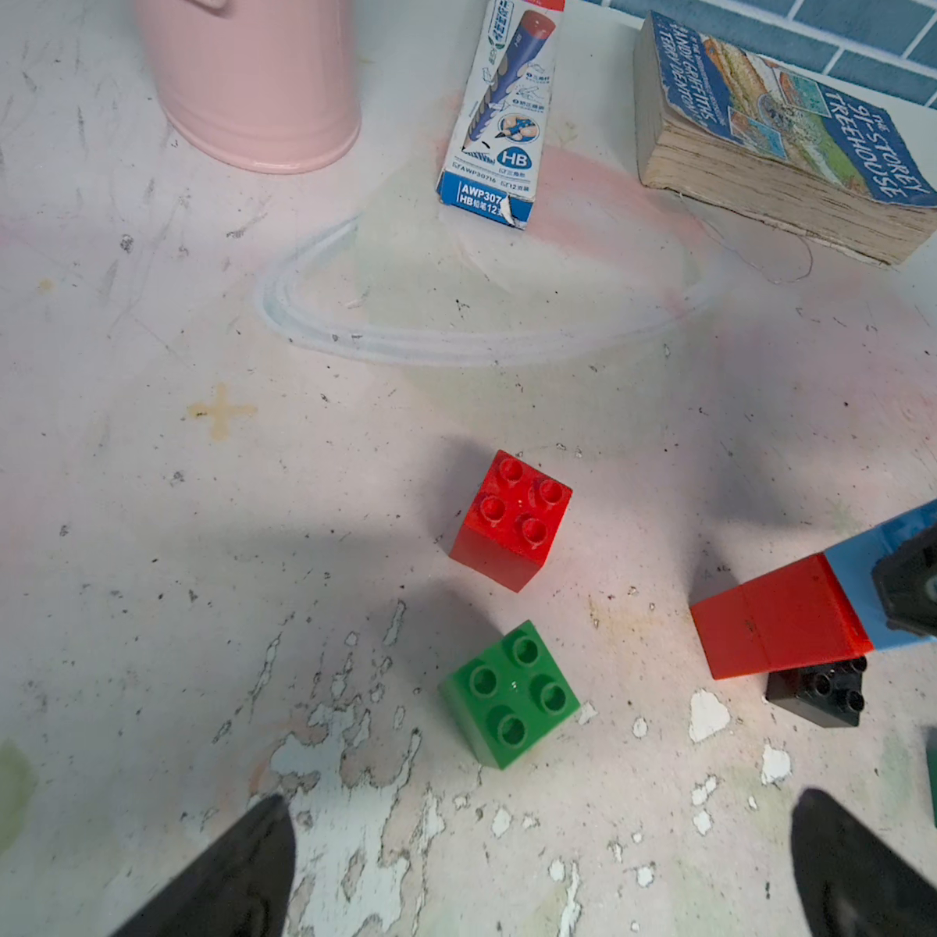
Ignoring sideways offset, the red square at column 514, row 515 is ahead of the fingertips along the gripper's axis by 104 mm.
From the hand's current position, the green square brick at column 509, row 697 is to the left.
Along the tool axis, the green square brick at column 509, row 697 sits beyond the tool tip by 59 mm.
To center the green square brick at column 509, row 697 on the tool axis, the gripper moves 10 mm to the left and 38 mm down.
